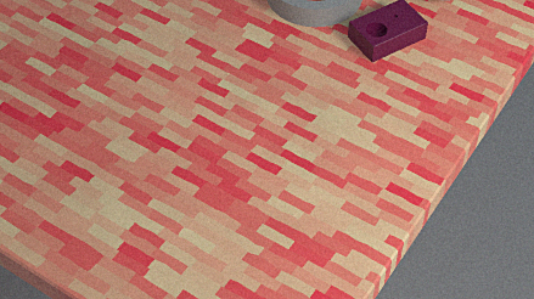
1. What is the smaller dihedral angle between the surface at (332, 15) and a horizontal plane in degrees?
90
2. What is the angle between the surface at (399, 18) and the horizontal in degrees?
1
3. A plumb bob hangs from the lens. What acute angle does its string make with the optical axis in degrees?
39
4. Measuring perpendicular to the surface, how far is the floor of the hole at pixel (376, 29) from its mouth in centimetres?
1.0
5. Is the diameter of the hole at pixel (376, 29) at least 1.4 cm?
yes
